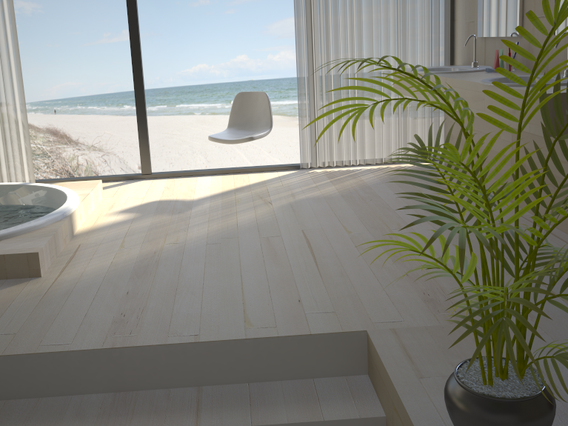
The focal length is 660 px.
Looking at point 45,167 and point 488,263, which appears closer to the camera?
point 488,263

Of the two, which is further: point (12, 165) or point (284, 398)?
point (12, 165)

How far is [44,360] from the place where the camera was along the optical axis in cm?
233

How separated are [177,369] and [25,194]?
2.58 meters

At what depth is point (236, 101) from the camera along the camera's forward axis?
16.0 feet

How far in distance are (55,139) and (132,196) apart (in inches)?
423

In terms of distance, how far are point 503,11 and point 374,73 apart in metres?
1.17

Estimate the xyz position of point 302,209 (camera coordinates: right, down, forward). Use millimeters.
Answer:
(114, -25, 4100)

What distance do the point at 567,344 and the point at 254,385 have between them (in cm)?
107

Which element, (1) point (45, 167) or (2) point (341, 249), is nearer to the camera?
(2) point (341, 249)

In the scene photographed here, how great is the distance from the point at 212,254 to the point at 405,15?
2688mm

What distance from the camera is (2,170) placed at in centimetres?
497

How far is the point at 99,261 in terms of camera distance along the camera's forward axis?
10.8 ft

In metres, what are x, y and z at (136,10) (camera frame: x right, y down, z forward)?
(-1.13, -1.54, 4.87)

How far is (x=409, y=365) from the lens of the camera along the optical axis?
85.3 inches

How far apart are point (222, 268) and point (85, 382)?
0.92 m

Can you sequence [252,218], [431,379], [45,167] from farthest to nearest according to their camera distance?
[45,167] → [252,218] → [431,379]

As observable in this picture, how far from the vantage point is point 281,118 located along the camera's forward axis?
15387 mm

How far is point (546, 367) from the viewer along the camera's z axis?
1.54 m

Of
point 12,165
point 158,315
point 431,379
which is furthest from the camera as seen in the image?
point 12,165

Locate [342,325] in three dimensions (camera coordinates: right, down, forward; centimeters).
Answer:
(21, 41, 247)

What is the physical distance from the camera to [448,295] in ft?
8.87

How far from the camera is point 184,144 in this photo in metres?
15.4
